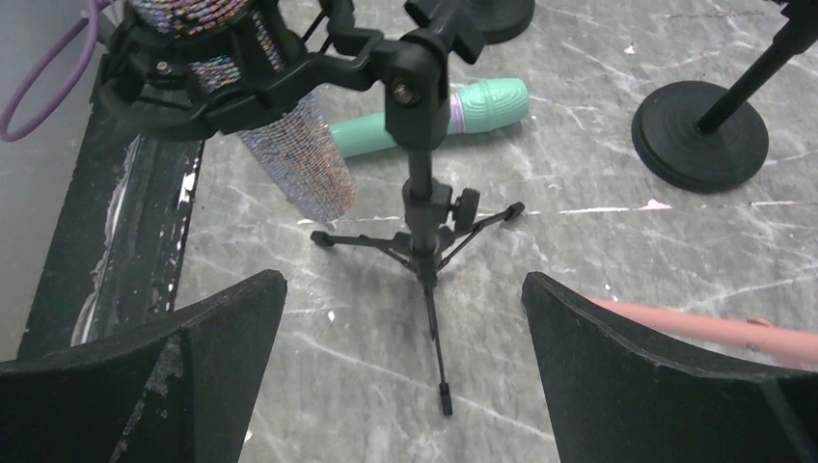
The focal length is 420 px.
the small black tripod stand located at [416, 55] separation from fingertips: 7.5 centimeters.
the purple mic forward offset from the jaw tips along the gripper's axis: 7.0 centimeters.
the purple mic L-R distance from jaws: 5.1 centimeters to the left.
